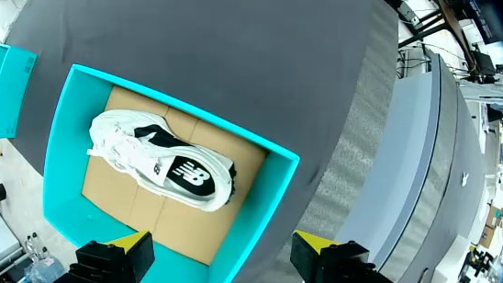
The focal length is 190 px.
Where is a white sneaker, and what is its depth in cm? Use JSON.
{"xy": [136, 141], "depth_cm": 26.7}
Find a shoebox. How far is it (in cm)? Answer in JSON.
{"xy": [93, 202], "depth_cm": 38.2}
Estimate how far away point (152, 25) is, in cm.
33.2
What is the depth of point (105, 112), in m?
0.313
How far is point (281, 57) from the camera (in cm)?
34.0
